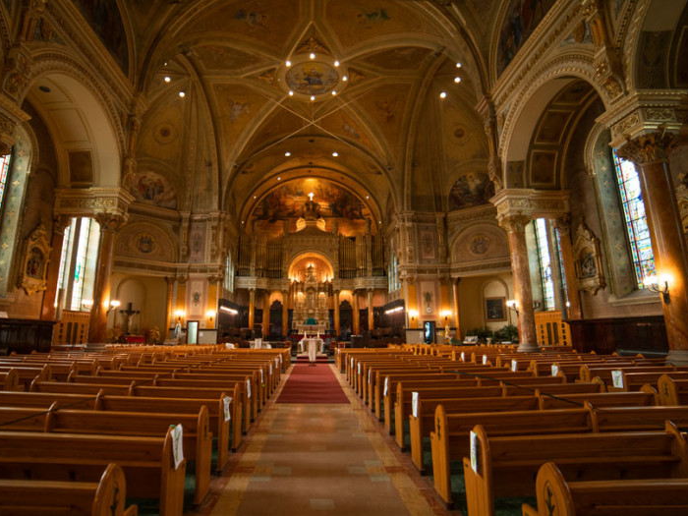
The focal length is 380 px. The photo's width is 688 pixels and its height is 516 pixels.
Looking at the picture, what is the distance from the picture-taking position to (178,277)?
21.6 metres

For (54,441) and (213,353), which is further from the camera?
(213,353)

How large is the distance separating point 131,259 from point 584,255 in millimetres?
20694

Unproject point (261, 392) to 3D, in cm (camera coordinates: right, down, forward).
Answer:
(-148, 238, 669)

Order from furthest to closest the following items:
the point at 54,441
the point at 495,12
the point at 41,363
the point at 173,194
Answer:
the point at 173,194, the point at 495,12, the point at 41,363, the point at 54,441

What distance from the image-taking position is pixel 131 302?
21086 millimetres

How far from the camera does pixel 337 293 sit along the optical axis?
111 feet

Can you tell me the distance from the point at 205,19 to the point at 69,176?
8428mm

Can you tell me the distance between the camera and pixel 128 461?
2.16 meters

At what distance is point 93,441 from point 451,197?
926 inches

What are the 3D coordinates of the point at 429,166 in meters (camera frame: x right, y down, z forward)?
(5.07, -5.59, 24.10)

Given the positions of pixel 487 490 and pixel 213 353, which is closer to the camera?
pixel 487 490

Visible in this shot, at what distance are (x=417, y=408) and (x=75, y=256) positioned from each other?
1730cm

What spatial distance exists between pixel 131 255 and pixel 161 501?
20891mm

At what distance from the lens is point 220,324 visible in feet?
75.8

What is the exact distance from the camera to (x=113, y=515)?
1.41m

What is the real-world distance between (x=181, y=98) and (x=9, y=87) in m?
13.7

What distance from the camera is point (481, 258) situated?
22.5 metres

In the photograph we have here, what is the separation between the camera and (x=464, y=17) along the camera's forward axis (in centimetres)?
1400

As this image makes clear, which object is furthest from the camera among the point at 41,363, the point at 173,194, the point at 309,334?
the point at 309,334

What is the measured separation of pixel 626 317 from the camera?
1210cm

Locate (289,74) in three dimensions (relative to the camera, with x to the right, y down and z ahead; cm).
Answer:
(-285, -932, 1936)

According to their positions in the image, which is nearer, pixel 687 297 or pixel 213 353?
pixel 687 297
